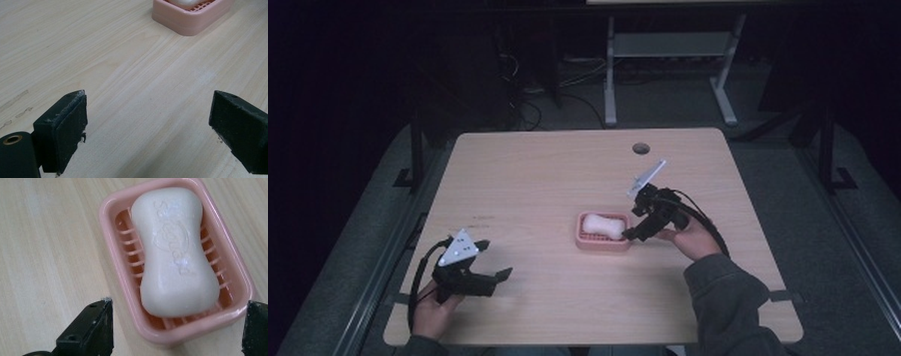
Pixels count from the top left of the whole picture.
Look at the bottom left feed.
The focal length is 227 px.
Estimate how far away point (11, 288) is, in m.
0.192
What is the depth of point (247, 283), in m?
0.152
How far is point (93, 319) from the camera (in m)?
0.081
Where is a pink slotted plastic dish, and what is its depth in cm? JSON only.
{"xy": [115, 209], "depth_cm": 17.1}
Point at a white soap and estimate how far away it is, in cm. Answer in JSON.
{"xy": [175, 251], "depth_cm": 14.3}
